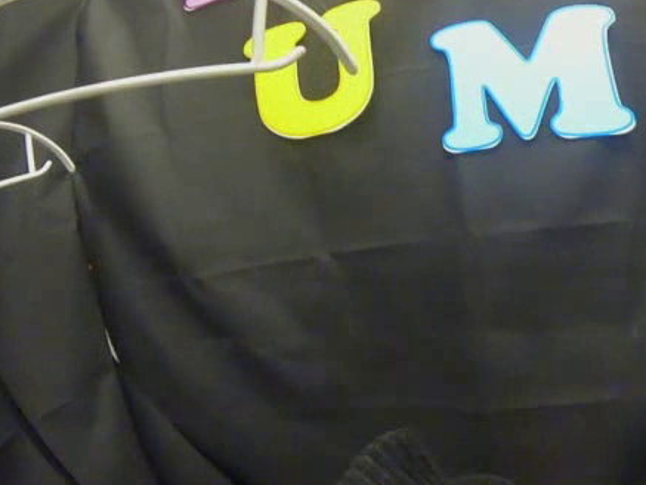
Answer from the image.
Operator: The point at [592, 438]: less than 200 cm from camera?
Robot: yes
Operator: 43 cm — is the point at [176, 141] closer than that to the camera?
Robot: no
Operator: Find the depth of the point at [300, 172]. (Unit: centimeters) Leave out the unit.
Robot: 94.3
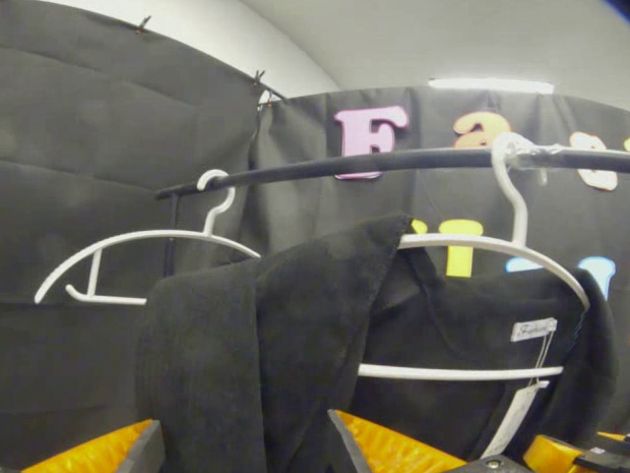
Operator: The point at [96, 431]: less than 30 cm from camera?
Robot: no
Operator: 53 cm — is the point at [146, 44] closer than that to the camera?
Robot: no
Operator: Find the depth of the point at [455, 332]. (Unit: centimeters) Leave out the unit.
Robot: 21.9
